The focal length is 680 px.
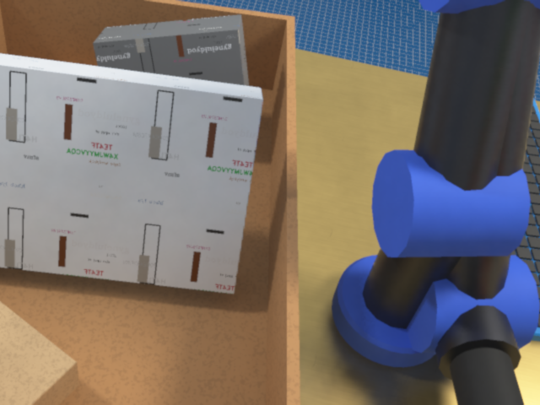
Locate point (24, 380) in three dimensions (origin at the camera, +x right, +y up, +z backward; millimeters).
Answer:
(-212, -155, -576)

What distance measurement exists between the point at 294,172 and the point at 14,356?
0.32 metres

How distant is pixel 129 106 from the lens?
2.044ft

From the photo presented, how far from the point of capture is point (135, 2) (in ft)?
2.88

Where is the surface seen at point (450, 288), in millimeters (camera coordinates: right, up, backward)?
(167, -79, -635)

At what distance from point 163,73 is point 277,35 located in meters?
0.19

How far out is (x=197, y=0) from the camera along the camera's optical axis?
2.31 metres

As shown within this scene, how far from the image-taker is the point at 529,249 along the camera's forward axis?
32.44 inches

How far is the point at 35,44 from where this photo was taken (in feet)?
3.04

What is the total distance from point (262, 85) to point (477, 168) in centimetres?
47.3

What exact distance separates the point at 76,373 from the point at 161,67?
1.201 ft

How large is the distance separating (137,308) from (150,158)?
6.41 inches

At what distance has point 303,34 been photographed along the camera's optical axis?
2.27m

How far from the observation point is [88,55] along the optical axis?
938 mm

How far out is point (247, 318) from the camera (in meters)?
0.71

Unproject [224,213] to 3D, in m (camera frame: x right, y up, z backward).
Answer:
(-0.045, -0.010, -0.667)

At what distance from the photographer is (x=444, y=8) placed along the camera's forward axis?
1.667 feet
